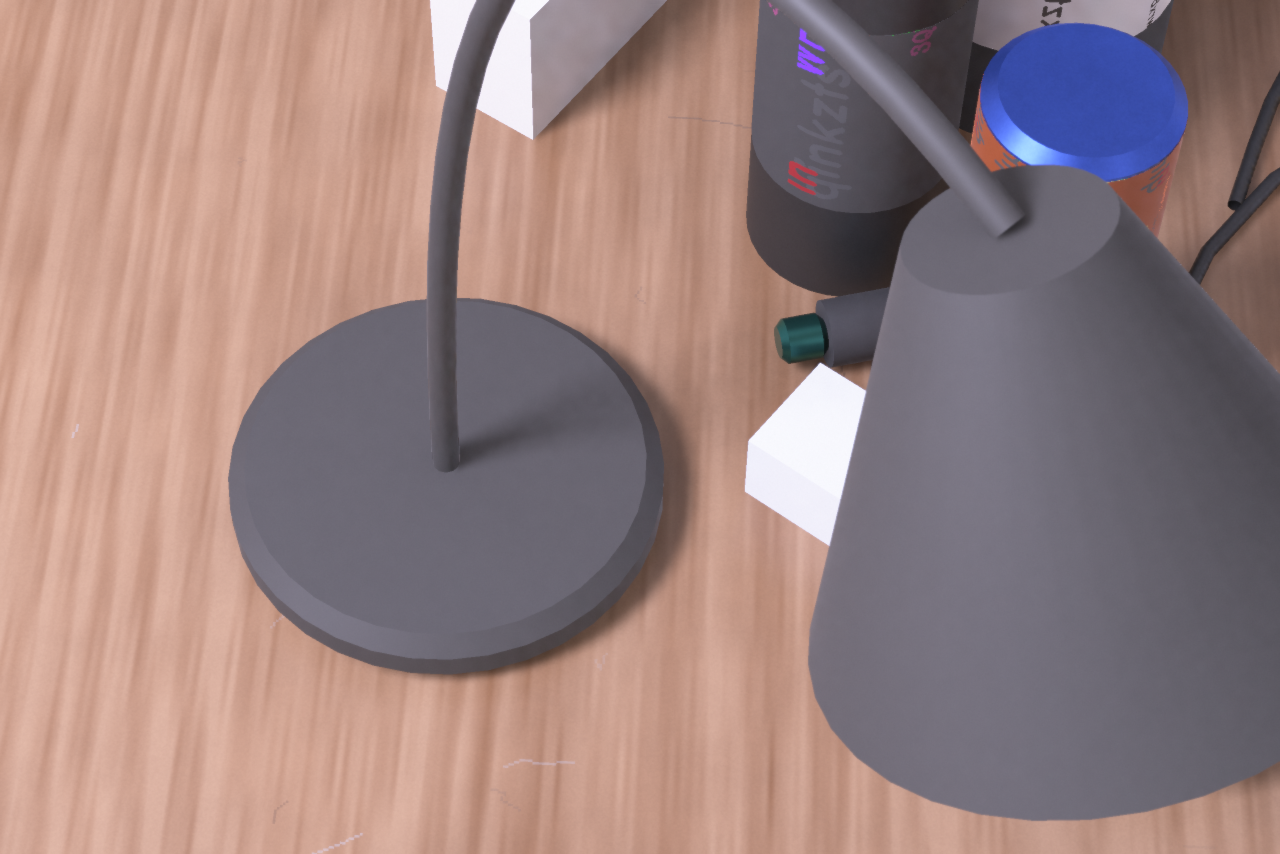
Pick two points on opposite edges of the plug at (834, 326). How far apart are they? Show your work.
True span ≈ 2.0 cm
Endpoints: (829, 298), (841, 365)
Apparent span = √((841 − 829)² + (365 − 298)²) = 68 px
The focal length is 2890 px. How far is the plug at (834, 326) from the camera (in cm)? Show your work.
Distance from the camera = focal length × true span / apparent span = 2890 × 2.0 / 68 = 85.0 cm
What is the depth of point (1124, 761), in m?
0.52
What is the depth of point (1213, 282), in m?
0.87
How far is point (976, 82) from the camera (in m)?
0.88
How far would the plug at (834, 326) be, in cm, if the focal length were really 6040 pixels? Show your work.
Distance from the camera = focal length × true span / apparent span = 6040 × 2.0 / 68 = 177.6 cm
